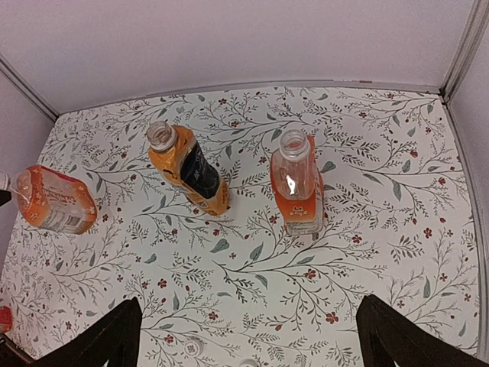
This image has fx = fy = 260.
If the photo were a map with north at the top, would the bottle near (176, 152) be north of the white cap near (192, 347)? yes
If a gradient fades the image to black at its top edge, which of the bottle near (176, 152) or the white cap near (192, 347) would be dimmed more? the bottle
A stop to keep the white cap near (192, 347) from being dragged toward the gripper should go on which side of the white cap near (192, 347), left or right, in the camera's view? right
